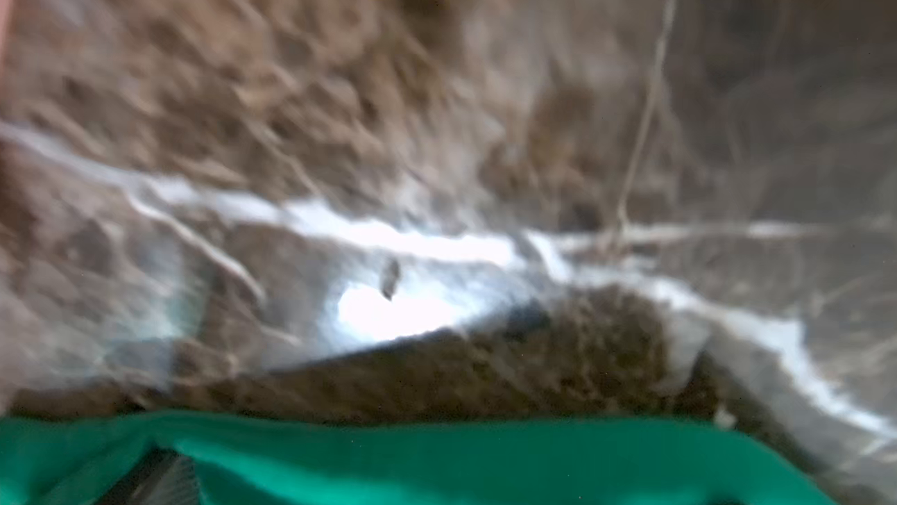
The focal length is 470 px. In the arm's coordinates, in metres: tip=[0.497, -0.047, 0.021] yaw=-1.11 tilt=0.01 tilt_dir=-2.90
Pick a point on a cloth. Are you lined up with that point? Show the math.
Cloth: pixel (322, 494)
Going straight down, the gripper lands at: (412, 447)
Error right in the image ≈ -0.018 m
Error up in the image ≈ 0.002 m
Image right, in the arm's axes = (cos(yaw), sin(yaw)) = (cos(-1.11), sin(-1.11)) = (0.445, -0.896)
Image up, in the arm's axes = (-sin(yaw), cos(yaw)) = (0.896, 0.445)
Move = error right × image right + error up × image up = -0.018 × (0.445, -0.896) + 0.002 × (0.896, 0.445) = (-0.006, 0.017) m
Target = tip + move = (0.497, -0.047) + (-0.006, 0.017) = (0.491, -0.030) m
Distance to move = √((-0.006)² + 0.017²) = 0.018 m
Lined up (within 0.02 m)? 0.018 < 0.02, so yes
